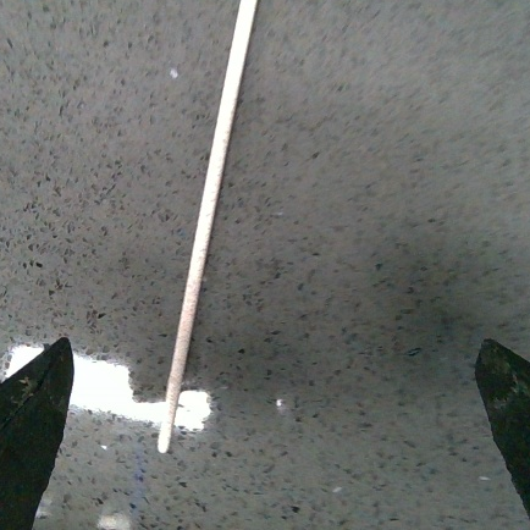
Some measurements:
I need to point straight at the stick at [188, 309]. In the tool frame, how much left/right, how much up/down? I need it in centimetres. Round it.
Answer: 2 centimetres left; 5 centimetres down
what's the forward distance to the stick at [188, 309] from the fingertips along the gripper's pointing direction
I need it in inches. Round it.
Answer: 3 inches
